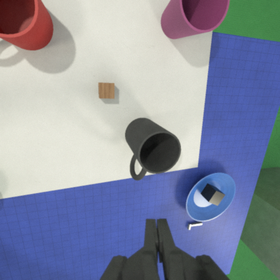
need distance the mug at (153, 149) to the cup at (195, 15)
In meters, please.

0.248 metres.

Depth-wise, the plate at (205, 208) or the cup at (195, 15): which comes first?

The cup.

Can you tell if the block at (106, 90) is more than 0.2 metres away from the camera?

Yes.

Say the depth of the mug at (153, 149). In meters, please.

0.342 metres.

The hex key at (193, 224) — depth (meters)?

0.474 metres.

